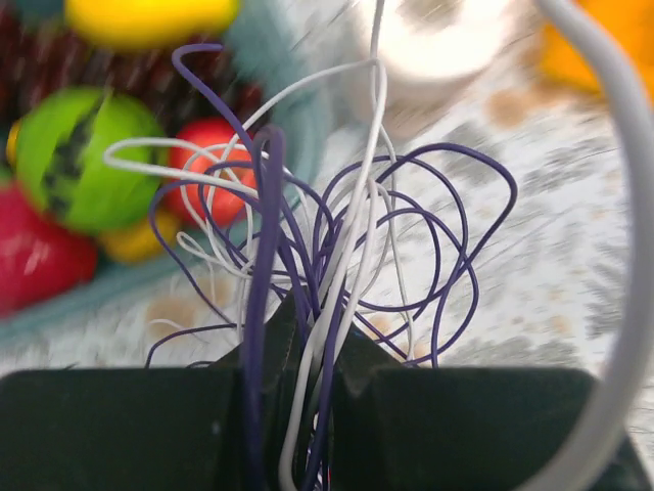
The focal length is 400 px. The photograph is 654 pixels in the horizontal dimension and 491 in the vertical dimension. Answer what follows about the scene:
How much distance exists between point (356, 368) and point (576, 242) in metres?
0.372

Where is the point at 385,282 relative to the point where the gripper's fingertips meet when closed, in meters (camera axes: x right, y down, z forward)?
(0.059, 0.011, 0.200)

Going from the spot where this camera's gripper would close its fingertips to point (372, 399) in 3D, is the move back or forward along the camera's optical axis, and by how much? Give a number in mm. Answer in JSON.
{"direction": "back", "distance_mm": 106}

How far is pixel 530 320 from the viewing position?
0.356 m

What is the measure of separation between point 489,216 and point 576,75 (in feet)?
0.475

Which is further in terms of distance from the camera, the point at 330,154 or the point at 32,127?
the point at 330,154

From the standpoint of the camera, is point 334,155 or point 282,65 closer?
point 282,65

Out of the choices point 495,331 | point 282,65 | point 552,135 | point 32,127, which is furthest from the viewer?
point 552,135

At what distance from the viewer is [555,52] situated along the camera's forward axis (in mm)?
345

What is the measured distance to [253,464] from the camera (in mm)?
58

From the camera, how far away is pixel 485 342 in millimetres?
351

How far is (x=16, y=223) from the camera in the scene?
24.8 cm

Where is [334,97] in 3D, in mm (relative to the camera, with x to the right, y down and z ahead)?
(14, -137, 362)

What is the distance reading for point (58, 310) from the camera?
1.074 ft

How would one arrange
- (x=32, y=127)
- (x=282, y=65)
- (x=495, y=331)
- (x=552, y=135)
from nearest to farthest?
1. (x=32, y=127)
2. (x=282, y=65)
3. (x=495, y=331)
4. (x=552, y=135)

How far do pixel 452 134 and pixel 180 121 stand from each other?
0.780 ft

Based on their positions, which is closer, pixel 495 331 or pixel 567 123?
pixel 495 331

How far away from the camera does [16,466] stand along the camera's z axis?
0.029 m

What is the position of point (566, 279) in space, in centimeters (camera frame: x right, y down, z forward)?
(22.6, 2.8, 36.2)

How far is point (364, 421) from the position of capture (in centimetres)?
4.9

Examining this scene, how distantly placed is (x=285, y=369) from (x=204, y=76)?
0.836 feet

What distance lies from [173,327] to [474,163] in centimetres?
30.3

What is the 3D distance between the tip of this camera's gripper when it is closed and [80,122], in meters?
0.162

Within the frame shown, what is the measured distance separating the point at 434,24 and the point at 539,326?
26.6cm

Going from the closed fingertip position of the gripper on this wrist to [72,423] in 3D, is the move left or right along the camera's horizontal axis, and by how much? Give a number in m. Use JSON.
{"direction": "left", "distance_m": 0.018}

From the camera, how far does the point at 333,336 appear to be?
9.7 cm

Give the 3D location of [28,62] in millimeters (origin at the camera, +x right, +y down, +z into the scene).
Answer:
(-197, -126, 269)
